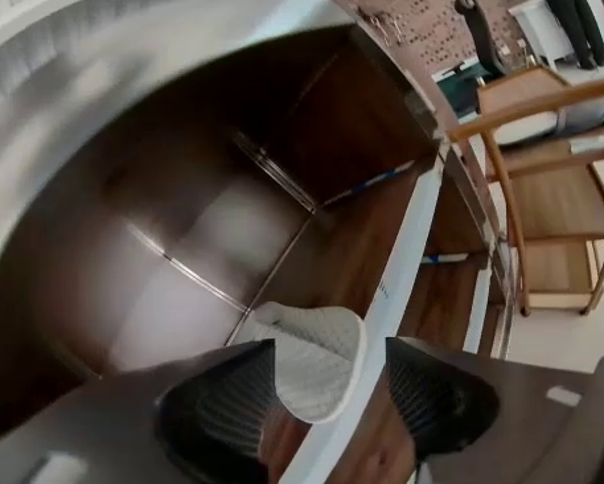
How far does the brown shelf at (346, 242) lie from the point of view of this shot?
It's 0.320 meters away.

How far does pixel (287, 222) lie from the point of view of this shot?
It's 0.581 meters away.

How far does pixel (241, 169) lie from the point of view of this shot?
It's 0.523 meters away.

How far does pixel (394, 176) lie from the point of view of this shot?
It's 0.331 meters away.

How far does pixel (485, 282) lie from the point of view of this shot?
It's 0.323 meters away.

